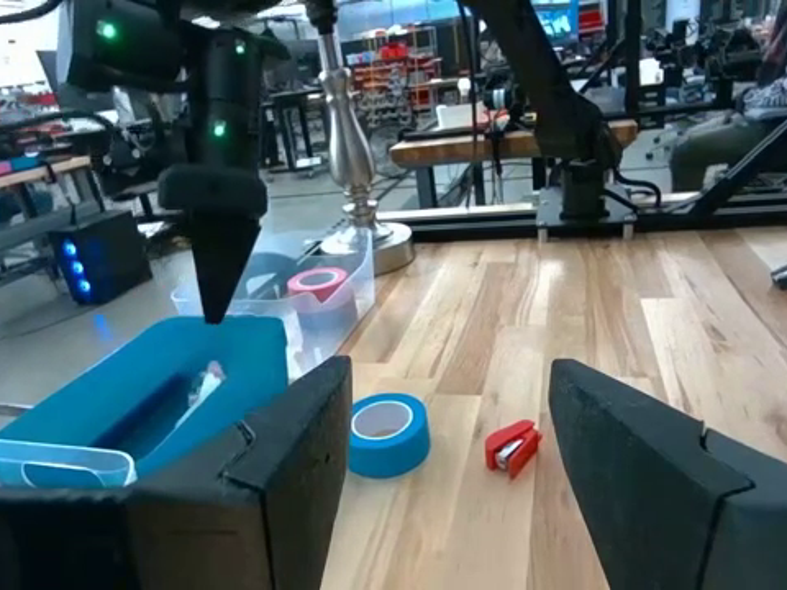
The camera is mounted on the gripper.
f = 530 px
Would you say the blue tape roll is less than 100 mm from the gripper's fingertips? no
State whether the red stapler @ x=512, y=443 appears left or right of the gripper. Answer in a sentence. The red stapler @ x=512, y=443 lies to the gripper's right.
Along the approach vector, what's the offset from the TCP to the red stapler @ x=512, y=443? Answer in a sentence. The remaining forward travel before the fingers are even with the red stapler @ x=512, y=443 is 201 mm.
